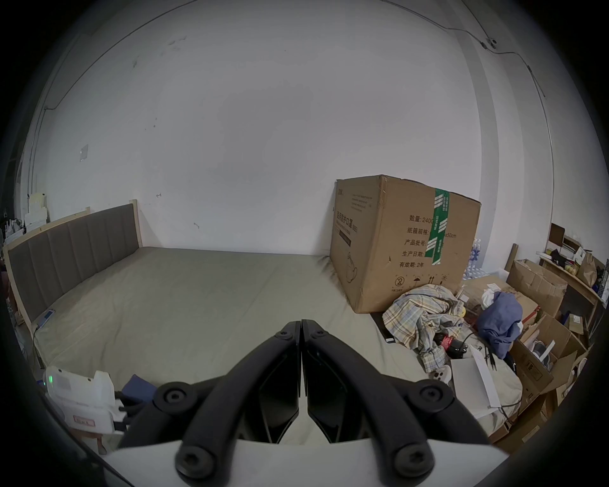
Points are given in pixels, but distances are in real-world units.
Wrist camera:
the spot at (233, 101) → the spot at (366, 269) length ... 122.4 cm
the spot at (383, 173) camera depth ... 105.2 cm
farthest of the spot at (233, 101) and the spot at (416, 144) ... the spot at (416, 144)
